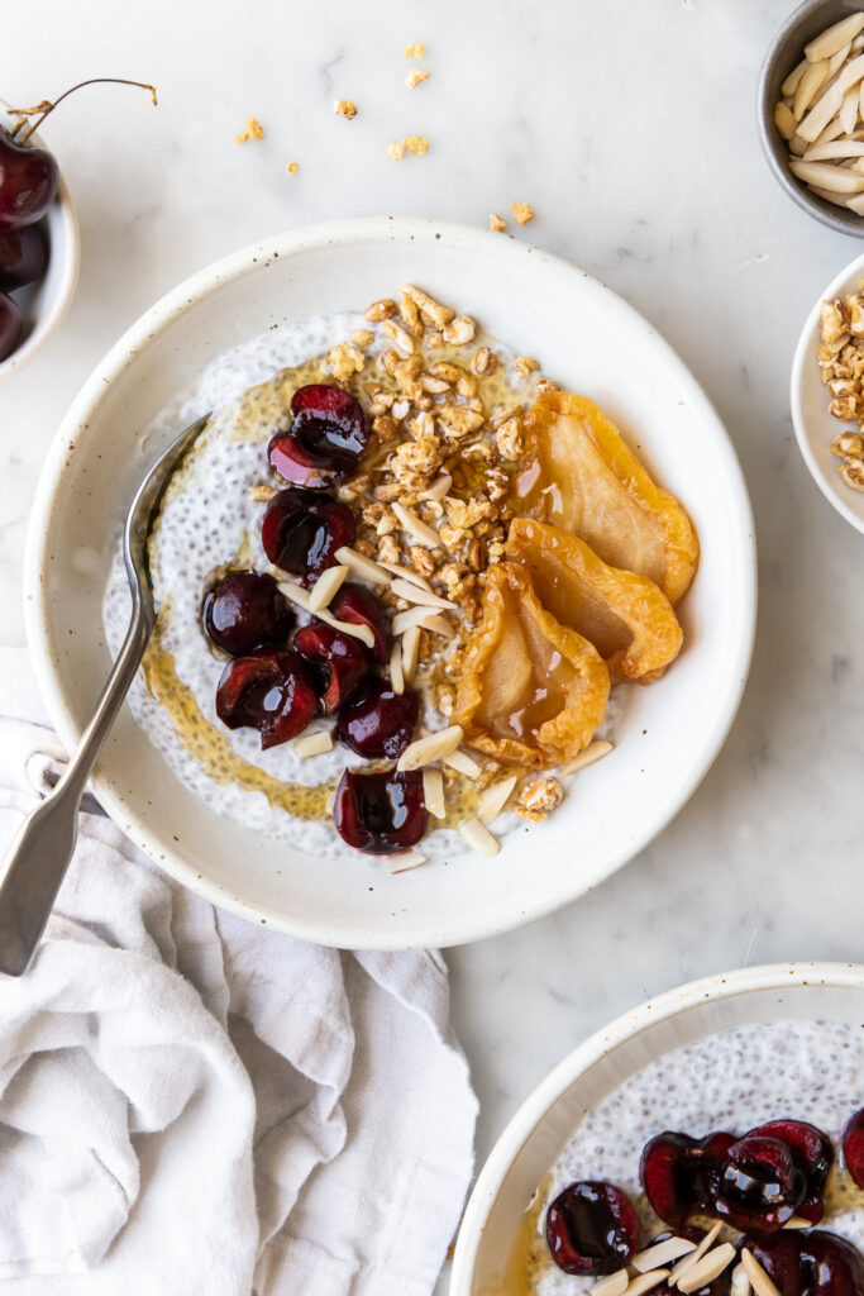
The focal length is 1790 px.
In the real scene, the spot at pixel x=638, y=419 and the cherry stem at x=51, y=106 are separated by 7.1in, point to point.
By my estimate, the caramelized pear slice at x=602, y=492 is 19.1in from the camera.
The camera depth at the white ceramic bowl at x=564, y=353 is 19.6in.
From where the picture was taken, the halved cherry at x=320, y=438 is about 19.2in away.
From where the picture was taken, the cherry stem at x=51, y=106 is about 19.0in away.
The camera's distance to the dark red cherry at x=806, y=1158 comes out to 19.9in.
